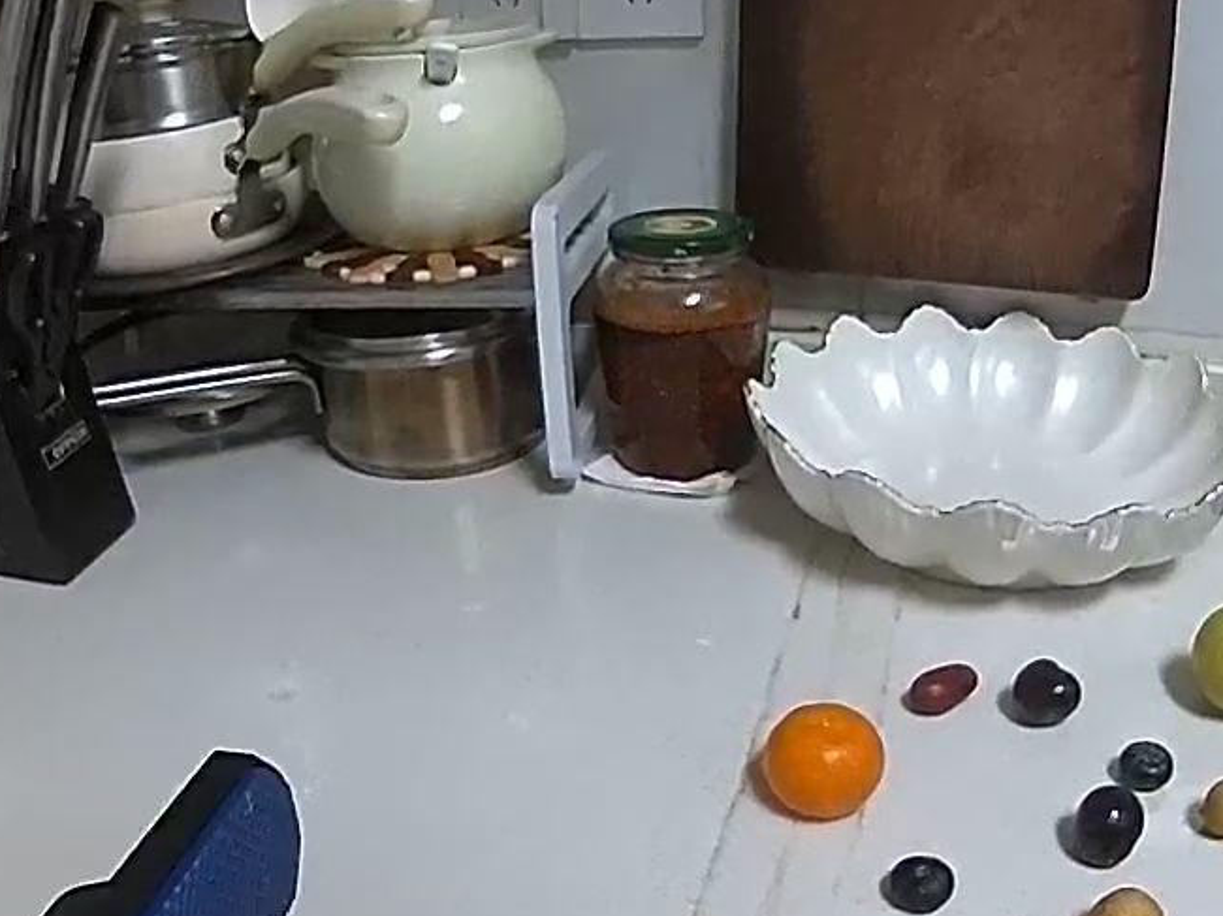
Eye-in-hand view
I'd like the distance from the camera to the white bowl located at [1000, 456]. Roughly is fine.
Close to 70 cm.
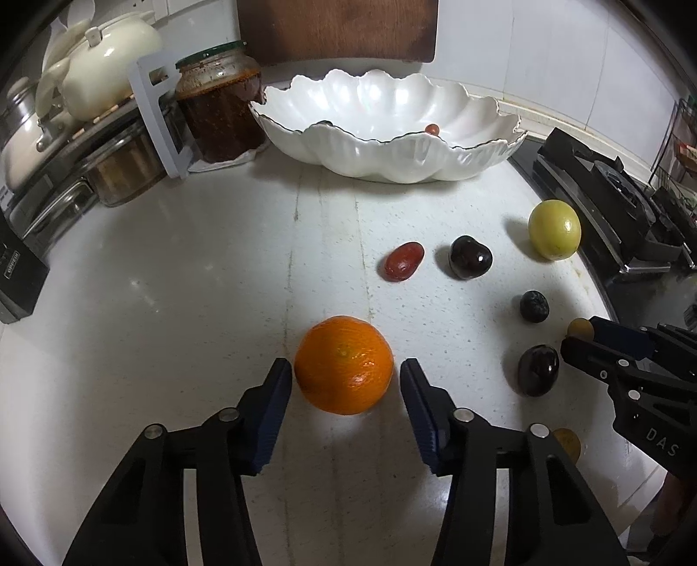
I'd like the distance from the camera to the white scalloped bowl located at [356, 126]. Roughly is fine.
Close to 29 cm.
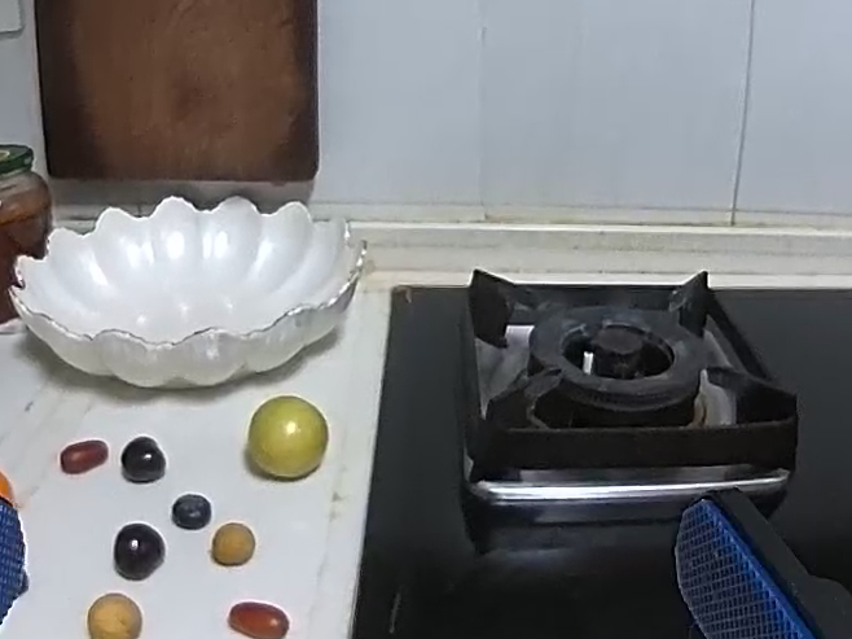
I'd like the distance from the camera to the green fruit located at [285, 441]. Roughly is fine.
Close to 45 cm.
